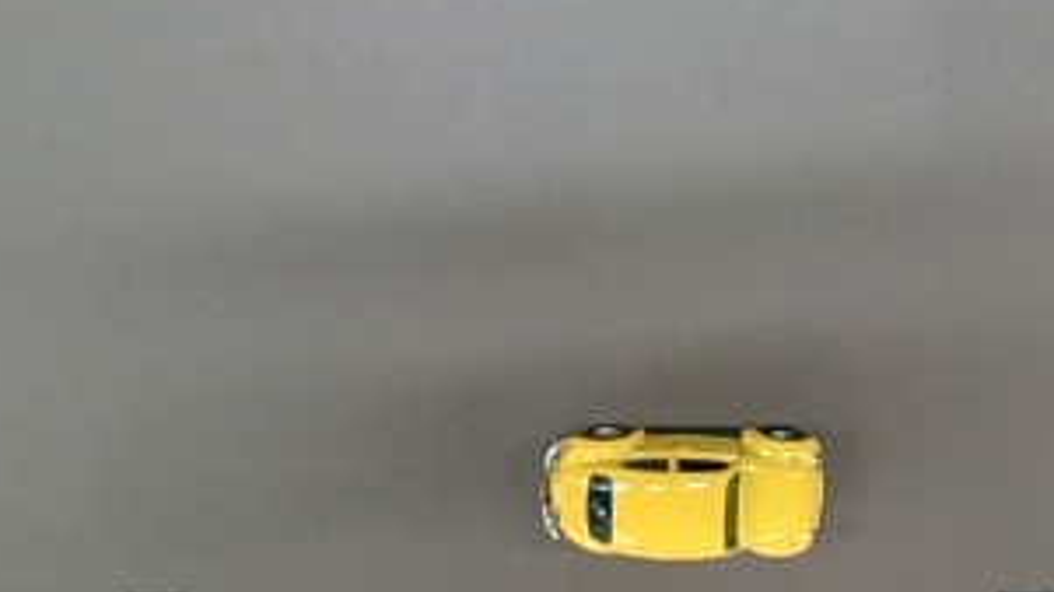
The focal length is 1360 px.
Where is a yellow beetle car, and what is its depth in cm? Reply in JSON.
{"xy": [653, 495], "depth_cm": 50.2}
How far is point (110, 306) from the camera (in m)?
0.523
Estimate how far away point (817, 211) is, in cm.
53.0
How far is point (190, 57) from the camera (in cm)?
51.4
